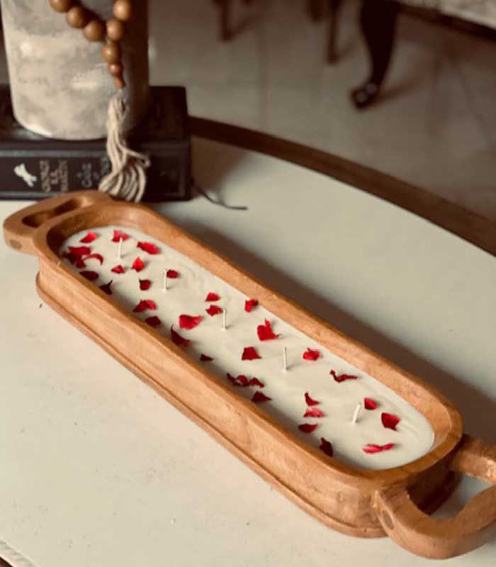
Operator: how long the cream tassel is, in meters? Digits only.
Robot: 0.09
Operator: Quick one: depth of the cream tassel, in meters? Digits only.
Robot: 1.22
